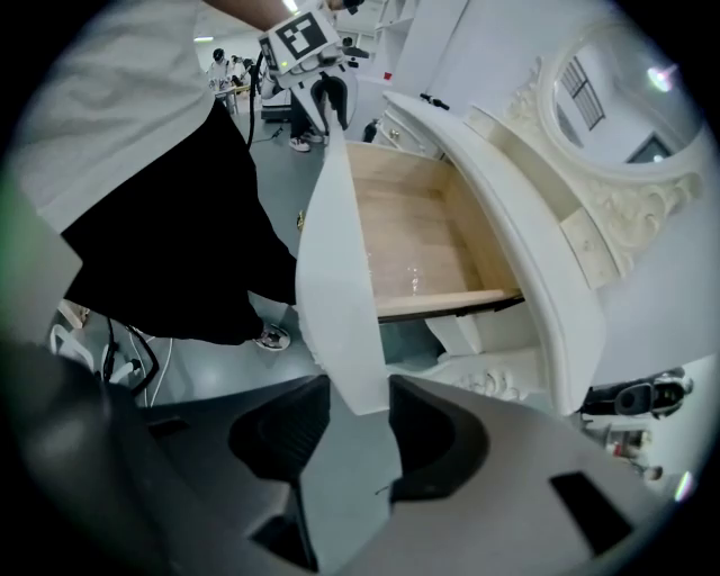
Input: What's the range from the camera to the spot at pixel column 271, row 349?
Output: The z-distance from the camera to the spot at pixel column 271, row 349 is 70 centimetres.
Input: What's the range from the camera to the spot at pixel column 351, row 350?
Output: The z-distance from the camera to the spot at pixel column 351, row 350 is 10 centimetres.
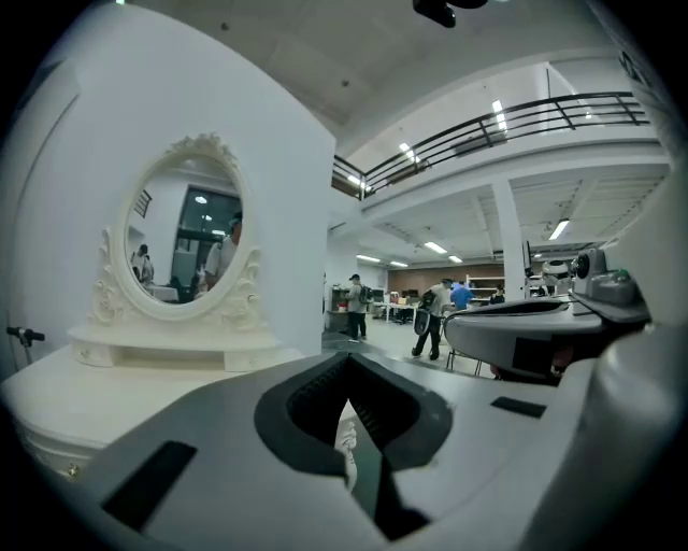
Input: What's the range from the camera to the spot at pixel column 418, row 186?
Output: The z-distance from the camera to the spot at pixel column 418, row 186 is 210 centimetres.
Input: What's the range from the camera to the spot at pixel column 285, row 243?
Output: The z-distance from the camera to the spot at pixel column 285, row 243 is 68 centimetres.
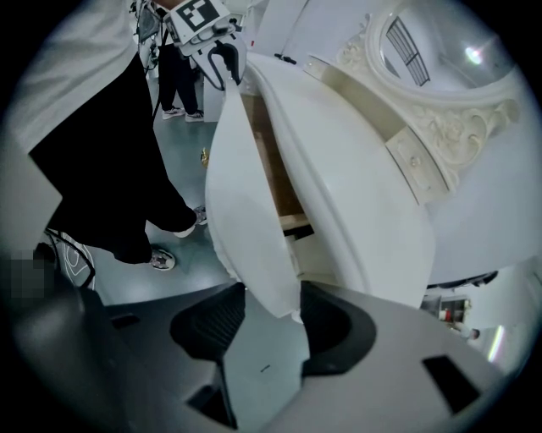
Input: What's the range from the camera to the spot at pixel column 207, row 140?
Output: The z-distance from the camera to the spot at pixel column 207, row 140 is 99 centimetres.
Input: What's the range from the camera to the spot at pixel column 202, row 218?
Output: The z-distance from the camera to the spot at pixel column 202, row 218 is 74 centimetres.
